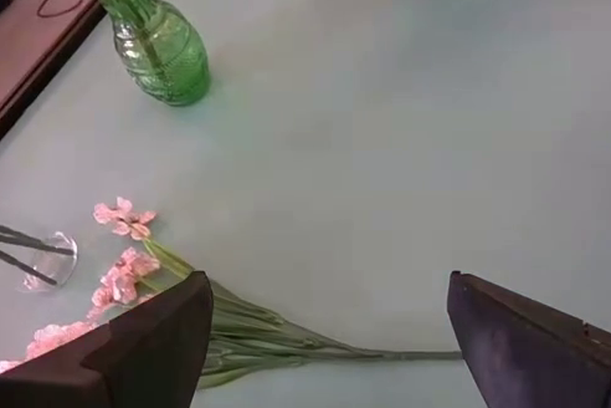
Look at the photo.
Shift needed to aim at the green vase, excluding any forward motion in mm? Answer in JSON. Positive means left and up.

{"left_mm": 125, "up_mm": 77}

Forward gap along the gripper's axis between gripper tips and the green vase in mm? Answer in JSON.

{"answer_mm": 265}

